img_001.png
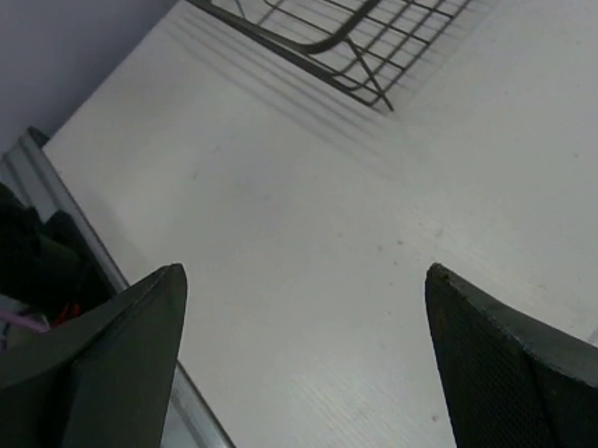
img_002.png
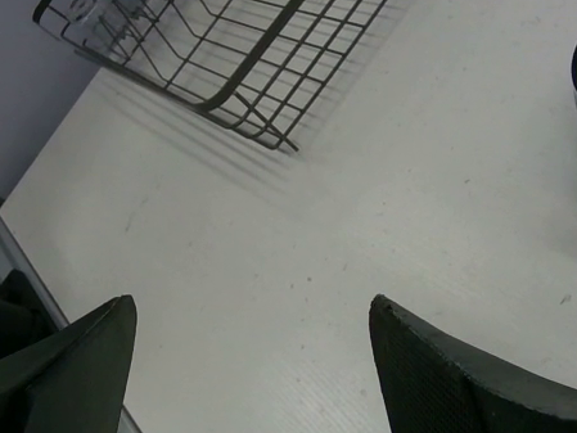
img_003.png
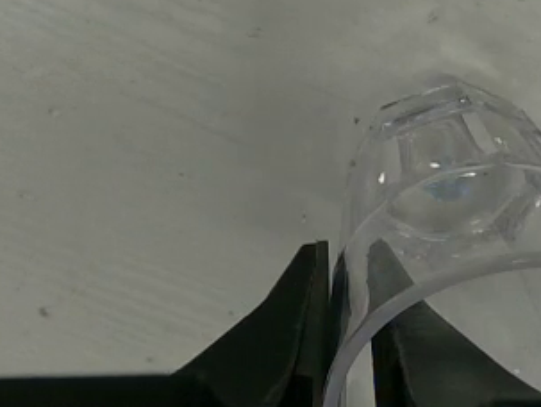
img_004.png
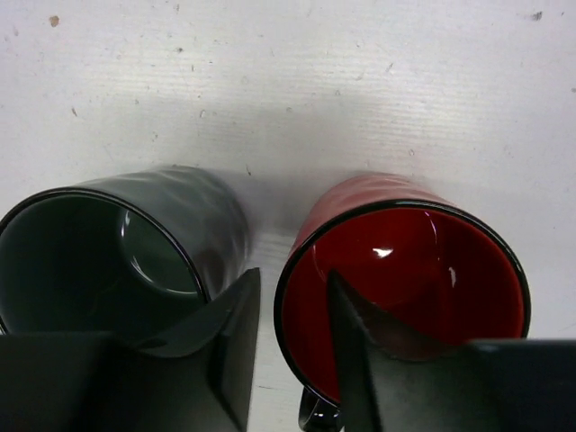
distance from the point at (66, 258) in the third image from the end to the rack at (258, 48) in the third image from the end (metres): 0.346
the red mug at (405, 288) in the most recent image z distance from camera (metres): 0.196
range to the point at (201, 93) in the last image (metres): 0.194
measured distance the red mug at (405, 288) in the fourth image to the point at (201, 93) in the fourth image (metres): 0.156
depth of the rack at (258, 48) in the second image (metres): 0.357
